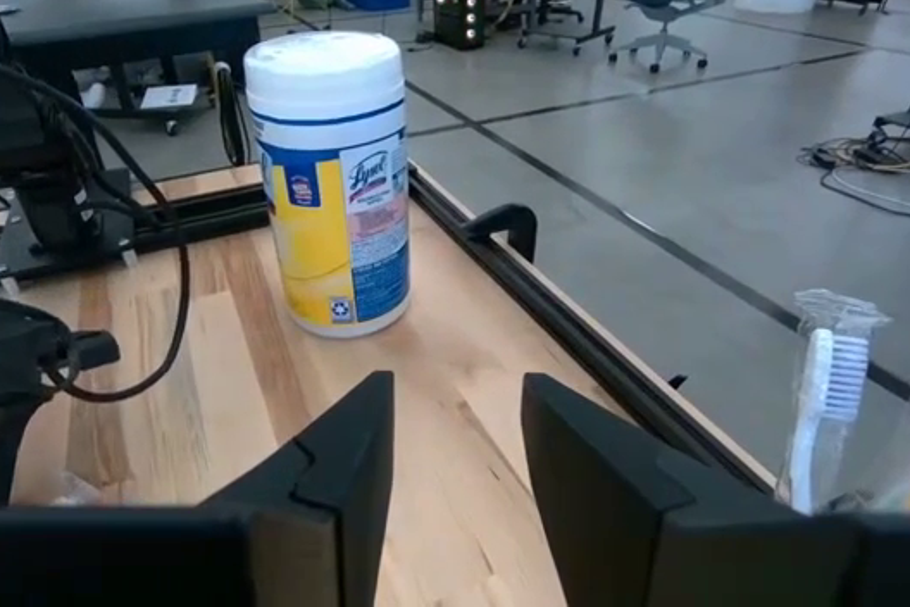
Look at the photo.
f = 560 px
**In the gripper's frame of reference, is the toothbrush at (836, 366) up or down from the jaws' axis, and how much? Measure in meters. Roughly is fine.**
0.03 down

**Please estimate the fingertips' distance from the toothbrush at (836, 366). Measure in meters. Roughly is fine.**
0.15

